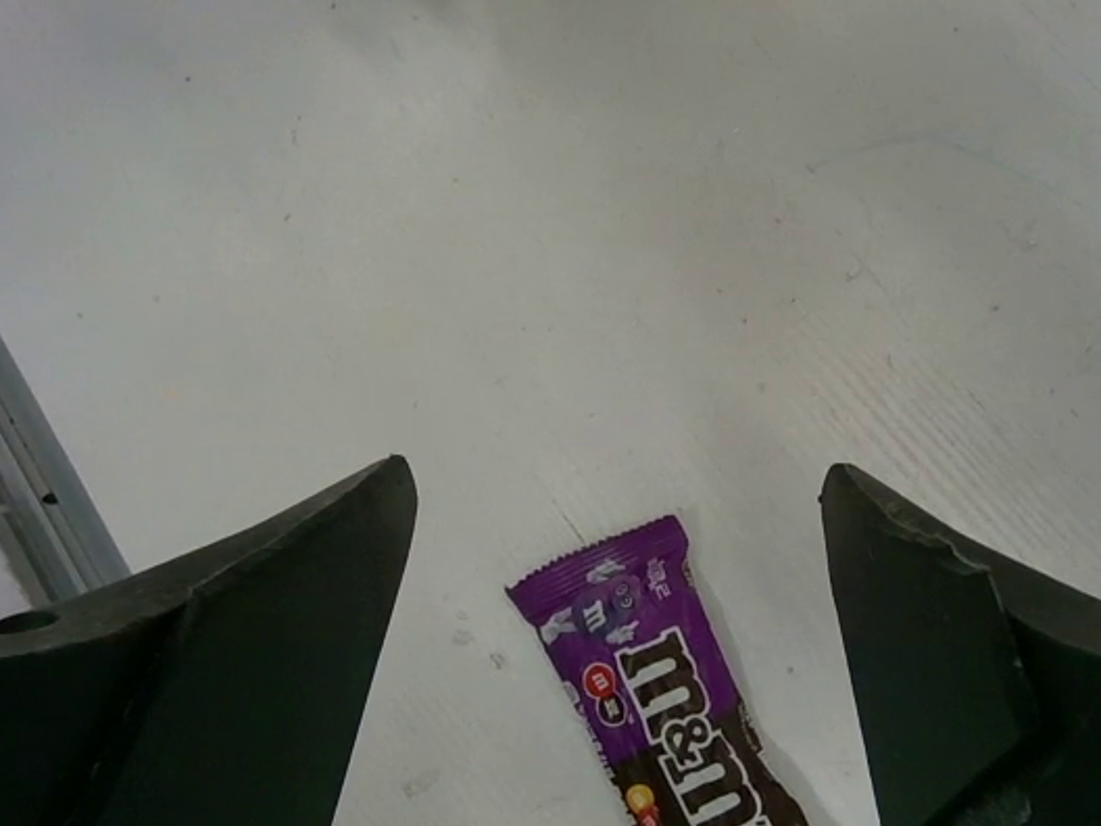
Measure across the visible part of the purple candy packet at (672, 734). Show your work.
Physical size ≈ 4.8 cm
Endpoints: (605, 767), (742, 701)
Apparent size = √((742 − 605)² + (767 − 701)²) = 152 px
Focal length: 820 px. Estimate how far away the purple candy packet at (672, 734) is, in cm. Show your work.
Depth = focal length × physical size ÷ apparent size = 820 × 4.8 ÷ 152 = 25.9 cm
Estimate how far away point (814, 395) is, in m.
0.273
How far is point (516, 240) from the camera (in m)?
0.302
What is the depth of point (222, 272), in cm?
32.6
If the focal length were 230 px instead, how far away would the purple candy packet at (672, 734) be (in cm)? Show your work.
Depth = focal length × physical size ÷ apparent size = 230 × 4.8 ÷ 152 = 7.3 cm
